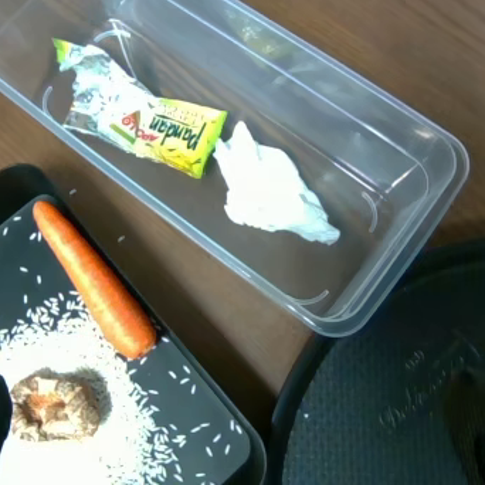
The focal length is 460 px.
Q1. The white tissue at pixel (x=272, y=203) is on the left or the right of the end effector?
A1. Going by the photo, right.

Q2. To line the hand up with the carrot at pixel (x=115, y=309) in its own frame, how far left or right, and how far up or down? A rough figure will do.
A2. To line the gripper up with the carrot at pixel (x=115, y=309) in its own frame, it should move 7 cm to the left and 11 cm down.

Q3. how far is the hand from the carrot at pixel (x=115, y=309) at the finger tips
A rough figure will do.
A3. Roughly 23 cm.

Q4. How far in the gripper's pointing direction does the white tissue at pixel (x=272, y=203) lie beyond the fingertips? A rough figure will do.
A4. 22 cm from the fingertips.

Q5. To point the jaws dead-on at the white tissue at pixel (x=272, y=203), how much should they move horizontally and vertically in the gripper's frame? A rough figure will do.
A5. It's 3 cm to the right and 5 cm down.

